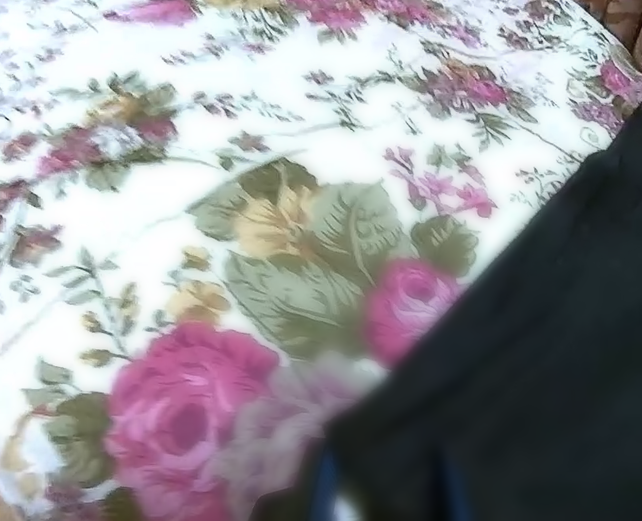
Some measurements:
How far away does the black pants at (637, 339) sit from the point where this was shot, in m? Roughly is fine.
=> 0.19 metres
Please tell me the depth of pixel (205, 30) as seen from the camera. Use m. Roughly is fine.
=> 0.26 metres
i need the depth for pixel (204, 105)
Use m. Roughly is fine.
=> 0.22 metres
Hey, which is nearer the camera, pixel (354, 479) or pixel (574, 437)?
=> pixel (354, 479)
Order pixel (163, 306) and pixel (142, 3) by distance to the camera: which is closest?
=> pixel (163, 306)
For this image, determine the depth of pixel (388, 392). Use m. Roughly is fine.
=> 0.15 metres
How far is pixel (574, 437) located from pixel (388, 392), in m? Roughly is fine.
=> 0.07 metres
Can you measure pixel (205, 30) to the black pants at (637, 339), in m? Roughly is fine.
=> 0.28 metres
